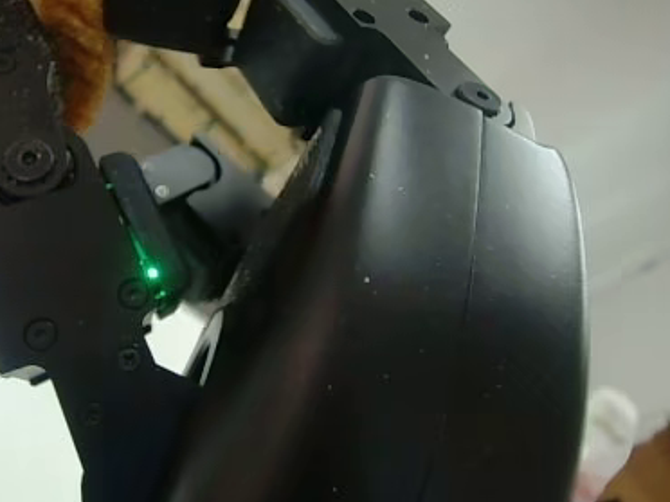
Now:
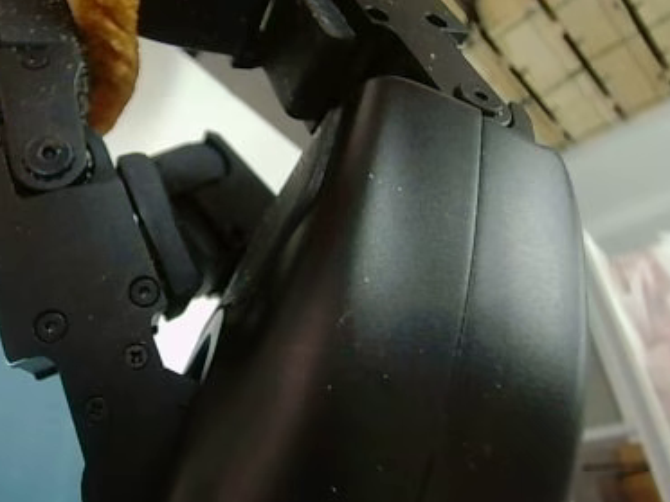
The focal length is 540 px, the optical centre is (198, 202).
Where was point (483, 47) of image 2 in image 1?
hidden
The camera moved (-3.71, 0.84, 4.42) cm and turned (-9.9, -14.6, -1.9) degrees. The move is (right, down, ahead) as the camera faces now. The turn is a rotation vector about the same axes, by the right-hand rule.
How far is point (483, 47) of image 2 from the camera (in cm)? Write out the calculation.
Match in image 1: hidden, so can't triangulate
Depth ≈ 258.4 cm
